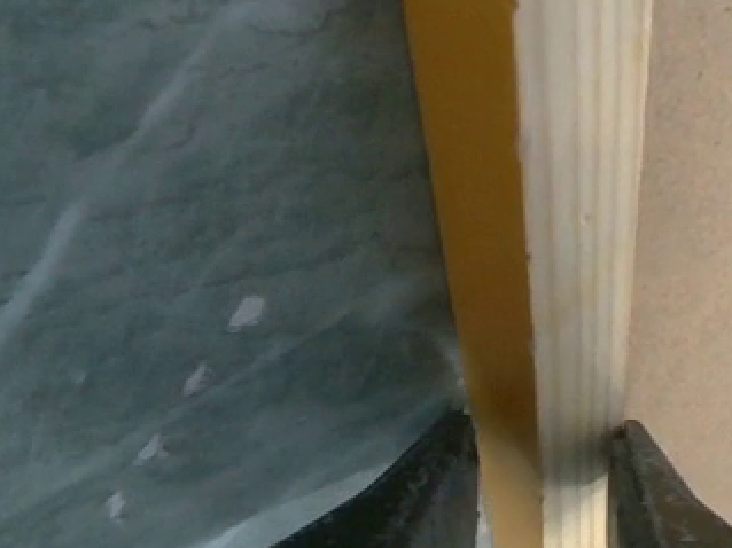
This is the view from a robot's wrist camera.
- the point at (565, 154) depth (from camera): 0.092m
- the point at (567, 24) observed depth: 0.082m
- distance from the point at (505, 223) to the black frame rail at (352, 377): no black frame rail in view
